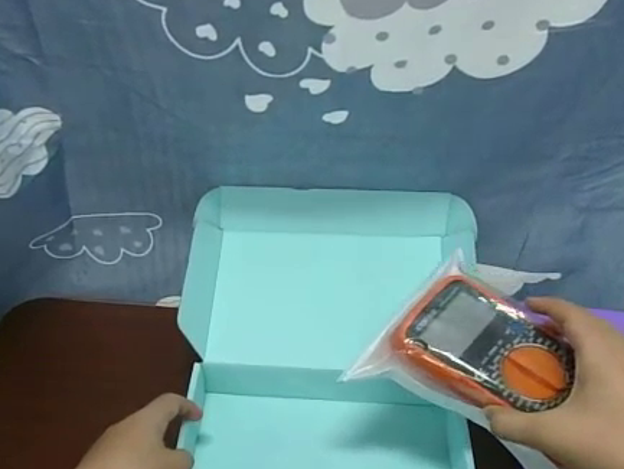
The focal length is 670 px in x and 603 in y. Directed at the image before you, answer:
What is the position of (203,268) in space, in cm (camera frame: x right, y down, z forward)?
(-10.2, 3.6, 61.7)

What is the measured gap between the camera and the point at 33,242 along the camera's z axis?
0.64m

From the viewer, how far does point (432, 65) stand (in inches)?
21.15

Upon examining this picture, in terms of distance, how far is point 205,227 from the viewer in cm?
64.0

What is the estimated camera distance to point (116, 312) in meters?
1.00

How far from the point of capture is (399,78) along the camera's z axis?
0.55m

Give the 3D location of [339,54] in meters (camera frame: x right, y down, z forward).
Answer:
(0.018, -0.143, 0.516)

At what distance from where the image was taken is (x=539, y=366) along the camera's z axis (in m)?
0.45

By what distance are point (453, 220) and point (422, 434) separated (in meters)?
0.24

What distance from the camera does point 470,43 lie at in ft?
1.72

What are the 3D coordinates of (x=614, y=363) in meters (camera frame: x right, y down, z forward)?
(0.175, 0.085, 0.395)

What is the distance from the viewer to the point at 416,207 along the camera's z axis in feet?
2.23

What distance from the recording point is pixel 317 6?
483 millimetres

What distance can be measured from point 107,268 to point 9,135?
205mm
